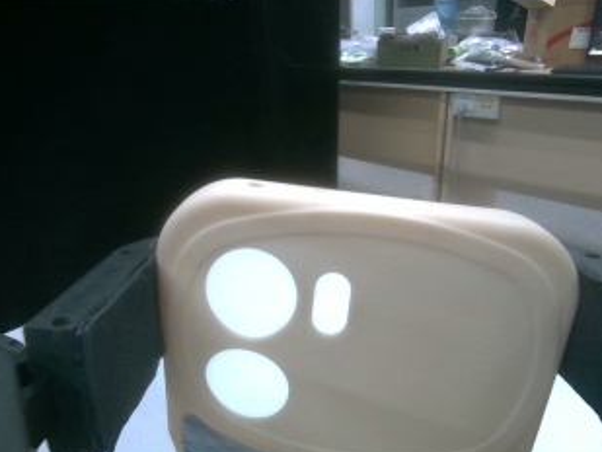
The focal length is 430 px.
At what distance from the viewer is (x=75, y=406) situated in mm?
65

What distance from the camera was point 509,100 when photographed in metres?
1.460

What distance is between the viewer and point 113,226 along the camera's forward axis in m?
1.115

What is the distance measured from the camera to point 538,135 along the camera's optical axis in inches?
56.84

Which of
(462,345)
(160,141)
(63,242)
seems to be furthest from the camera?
(160,141)

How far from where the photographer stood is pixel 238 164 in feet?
4.943

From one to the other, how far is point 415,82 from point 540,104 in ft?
1.788

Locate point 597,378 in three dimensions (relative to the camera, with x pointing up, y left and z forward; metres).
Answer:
(-0.028, -0.055, 0.077)

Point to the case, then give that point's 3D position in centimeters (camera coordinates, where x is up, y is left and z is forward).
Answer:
[425,316], at (-1.7, -2.3, 7.9)

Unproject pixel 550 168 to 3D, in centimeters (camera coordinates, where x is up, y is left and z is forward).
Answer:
(20.2, -87.6, 146.0)

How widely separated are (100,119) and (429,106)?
1.195m

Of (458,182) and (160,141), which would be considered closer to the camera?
(160,141)

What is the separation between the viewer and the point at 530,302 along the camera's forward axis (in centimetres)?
7.5

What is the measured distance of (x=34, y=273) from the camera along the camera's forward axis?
936mm

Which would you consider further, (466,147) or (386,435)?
(466,147)

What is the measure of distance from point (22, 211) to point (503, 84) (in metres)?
1.128

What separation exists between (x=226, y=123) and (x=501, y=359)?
1.434m

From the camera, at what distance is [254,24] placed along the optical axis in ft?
4.537
